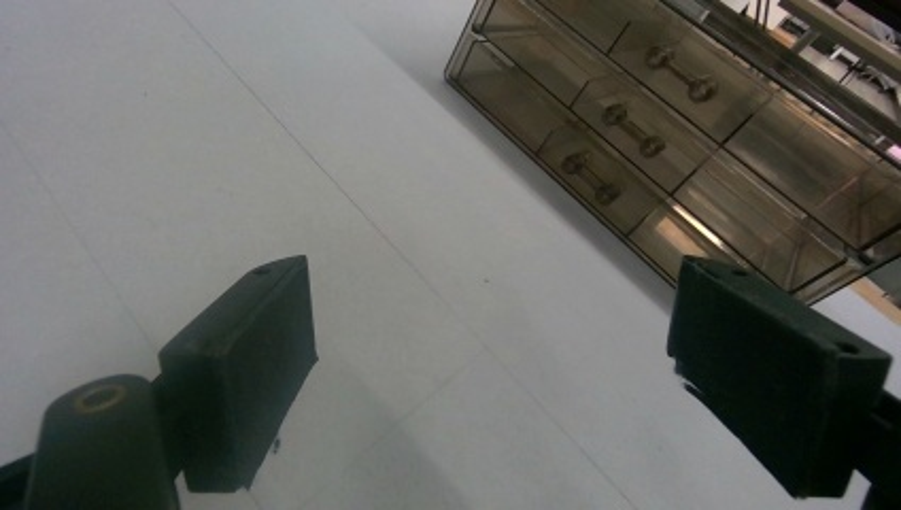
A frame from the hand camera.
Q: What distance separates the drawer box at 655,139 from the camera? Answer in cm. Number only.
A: 23.1
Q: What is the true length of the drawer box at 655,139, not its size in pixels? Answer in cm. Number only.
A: 6.8
